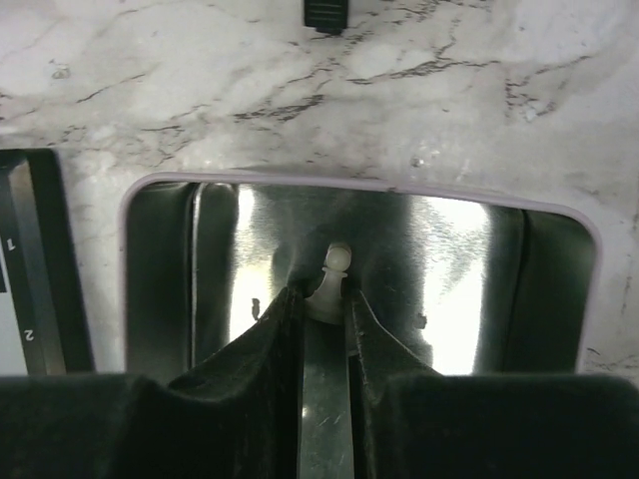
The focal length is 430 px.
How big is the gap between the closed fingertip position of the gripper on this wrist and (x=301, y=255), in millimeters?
17

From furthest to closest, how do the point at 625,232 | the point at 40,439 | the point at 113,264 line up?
1. the point at 113,264
2. the point at 625,232
3. the point at 40,439

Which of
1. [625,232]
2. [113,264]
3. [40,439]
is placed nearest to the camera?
[40,439]

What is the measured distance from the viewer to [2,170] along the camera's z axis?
143 mm

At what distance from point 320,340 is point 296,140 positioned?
7.0cm

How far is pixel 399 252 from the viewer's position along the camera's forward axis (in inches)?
5.81

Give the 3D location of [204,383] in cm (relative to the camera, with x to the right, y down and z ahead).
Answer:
(-1.9, 2.4, 7.3)

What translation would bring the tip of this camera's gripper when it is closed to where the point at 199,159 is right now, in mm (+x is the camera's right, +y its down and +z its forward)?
(-44, -47, 2)

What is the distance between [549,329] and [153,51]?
0.533 ft

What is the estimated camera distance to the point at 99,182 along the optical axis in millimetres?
157

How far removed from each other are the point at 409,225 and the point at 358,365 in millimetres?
73

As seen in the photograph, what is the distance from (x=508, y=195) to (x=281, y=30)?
0.09 metres

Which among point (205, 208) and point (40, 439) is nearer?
point (40, 439)

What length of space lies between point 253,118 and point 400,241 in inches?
2.56

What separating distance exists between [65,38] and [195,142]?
2.16 inches

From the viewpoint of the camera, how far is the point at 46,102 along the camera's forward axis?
154mm

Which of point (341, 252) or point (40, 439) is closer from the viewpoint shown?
point (40, 439)

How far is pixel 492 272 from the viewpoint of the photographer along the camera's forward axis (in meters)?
0.15

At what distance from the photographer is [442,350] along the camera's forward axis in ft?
0.50

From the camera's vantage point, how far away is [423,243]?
0.480 feet

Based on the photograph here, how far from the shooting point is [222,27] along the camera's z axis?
143mm

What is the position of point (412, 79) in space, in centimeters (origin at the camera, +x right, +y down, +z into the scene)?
(3.1, -5.2, 14.0)

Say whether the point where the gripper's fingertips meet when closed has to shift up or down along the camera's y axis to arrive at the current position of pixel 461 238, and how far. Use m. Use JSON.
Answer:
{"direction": "up", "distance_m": 0.020}

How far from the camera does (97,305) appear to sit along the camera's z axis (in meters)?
0.17

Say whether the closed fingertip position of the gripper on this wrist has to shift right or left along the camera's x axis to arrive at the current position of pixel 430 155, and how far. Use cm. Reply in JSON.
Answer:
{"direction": "right", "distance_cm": 3.5}

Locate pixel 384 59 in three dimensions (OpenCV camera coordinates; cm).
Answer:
(2.1, -5.8, 13.9)
